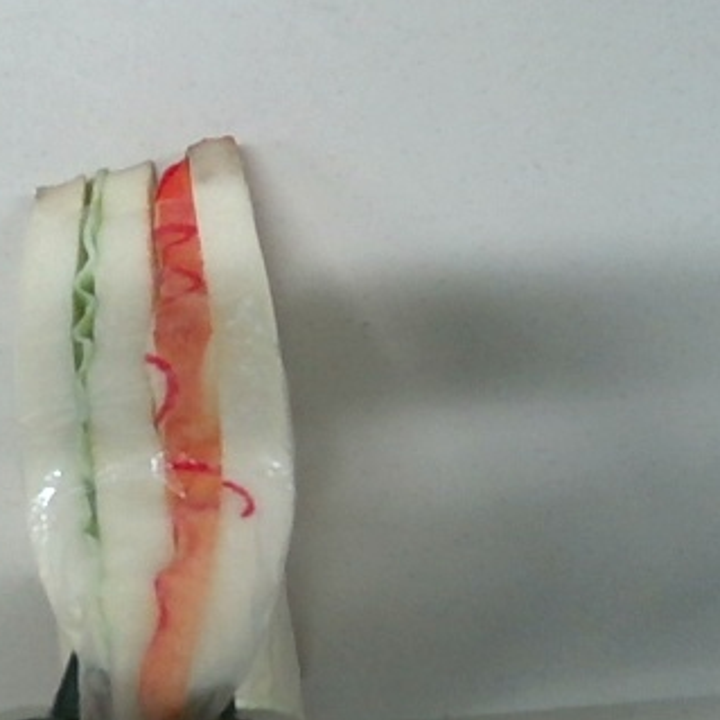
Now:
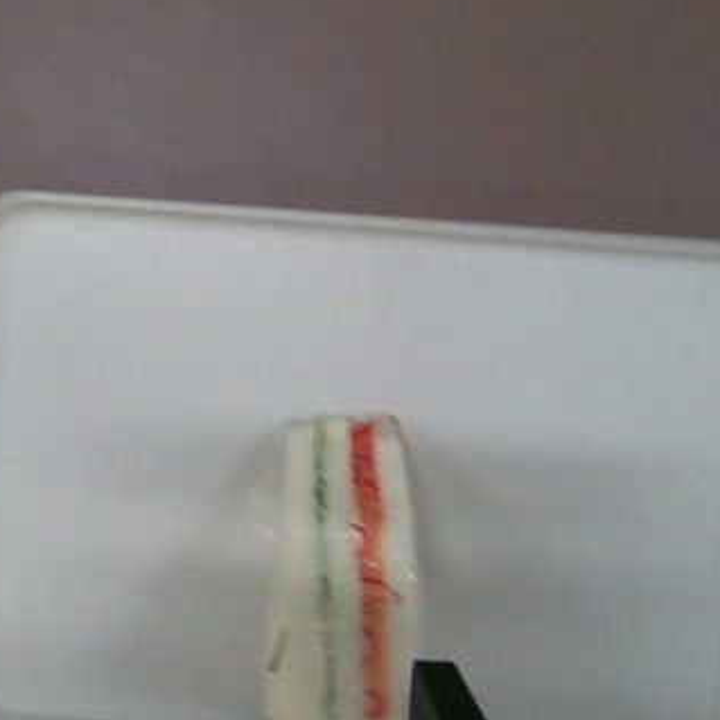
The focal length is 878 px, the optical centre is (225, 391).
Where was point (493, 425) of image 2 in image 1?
[423, 117]
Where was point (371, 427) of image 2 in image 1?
[186, 166]
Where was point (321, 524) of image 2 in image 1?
[87, 366]
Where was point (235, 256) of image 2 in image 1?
out of view
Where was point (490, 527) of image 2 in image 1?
[454, 321]
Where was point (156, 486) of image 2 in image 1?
out of view
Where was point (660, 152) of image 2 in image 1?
out of view
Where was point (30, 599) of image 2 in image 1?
out of view
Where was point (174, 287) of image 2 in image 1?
out of view
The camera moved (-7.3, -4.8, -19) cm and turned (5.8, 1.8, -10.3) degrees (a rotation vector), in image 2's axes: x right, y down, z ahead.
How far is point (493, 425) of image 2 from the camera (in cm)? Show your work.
Match in image 1: (423, 117)
Lens distortion: small
Corrected for the turn = (423, 117) rotated by (-5.8, -1.8, 10.3) degrees = (426, 249)
Parallax in y = 249 − 425 = -176 px
Pixels from centre = 249 − 391 = -142 px
Depth = (focal length × move down − pixels from centre × move ahead) ÷ parallax = (878 × (-4.8) − (-142) × (-19)) ÷ (-176) = (-4214.4 − 2698) ÷ (-176) = -6912.4 ÷ (-176) = 39.3 cm
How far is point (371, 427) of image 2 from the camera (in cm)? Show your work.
Match in image 1: (186, 166)
Lens distortion: small
Corrected for the turn = (186, 166) rotated by (-5.8, -1.8, 10.3) degrees = (192, 252)
Parallax in x = 192 − 371 = -179 px
Pixels from centre = 192 − 225 = -33 px
Depth = (focal length × move right − pixels from centre × move ahead) ÷ parallax = (878 × (-7.3) − (-33) × (-19)) ÷ (-179) = (-6409.4 − 627) ÷ (-179) = -7036.4 ÷ (-179) = 39.3 cm
